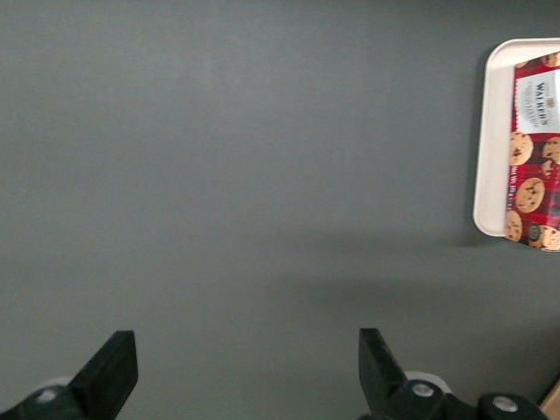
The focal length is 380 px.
Camera-to-point (87, 138) range? about 549 millimetres
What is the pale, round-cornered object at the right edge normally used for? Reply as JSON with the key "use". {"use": "holding or carrying items"}
Please give distance of point (313, 371) from the box at pixel (545, 153). about 452 millimetres
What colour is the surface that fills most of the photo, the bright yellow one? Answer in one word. Grey
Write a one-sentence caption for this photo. A red package of cookies rests on a pale tray on a grey surface, with black gripper fingers at the bottom of the view.
Could you estimate how far the box at pixel (545, 153) is from the camera? about 478 millimetres
Identify the one closer to the camera: point (261, 1) or point (313, 371). point (261, 1)
